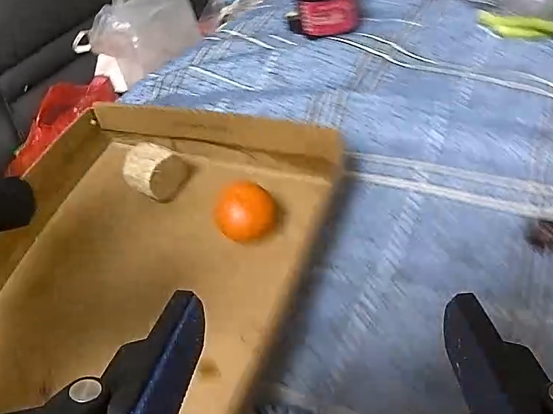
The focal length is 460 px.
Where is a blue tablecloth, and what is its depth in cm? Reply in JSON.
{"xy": [479, 150], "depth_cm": 28.1}
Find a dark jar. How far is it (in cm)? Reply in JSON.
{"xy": [326, 4], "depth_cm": 39.2}
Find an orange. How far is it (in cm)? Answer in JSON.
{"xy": [245, 211], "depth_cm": 24.3}
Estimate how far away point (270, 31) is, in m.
0.432
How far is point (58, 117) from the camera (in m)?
0.638
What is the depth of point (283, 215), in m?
0.268
